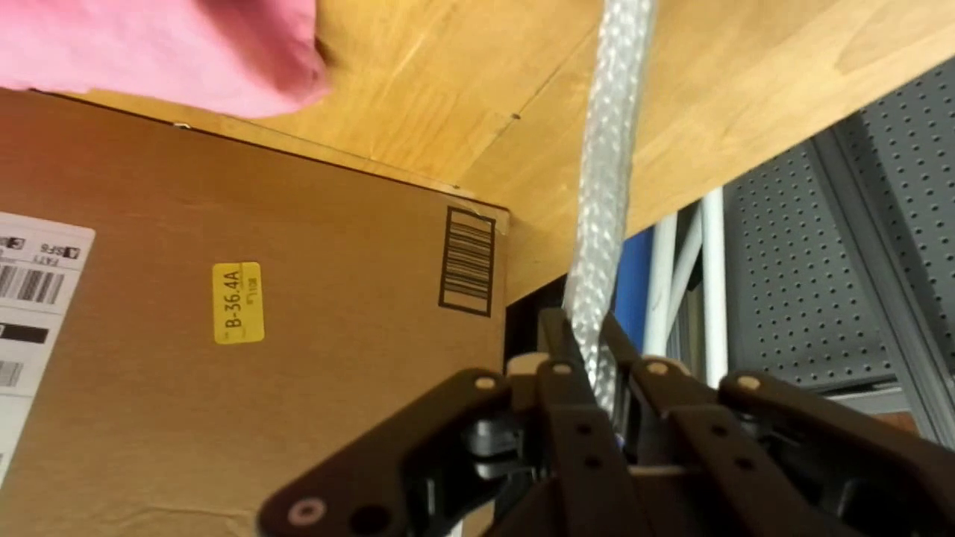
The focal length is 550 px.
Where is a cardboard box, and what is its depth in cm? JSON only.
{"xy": [180, 420], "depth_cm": 28.2}
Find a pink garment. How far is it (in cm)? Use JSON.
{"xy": [217, 54], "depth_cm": 20.6}
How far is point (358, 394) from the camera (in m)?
0.323
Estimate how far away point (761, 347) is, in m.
0.915
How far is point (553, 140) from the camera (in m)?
0.333
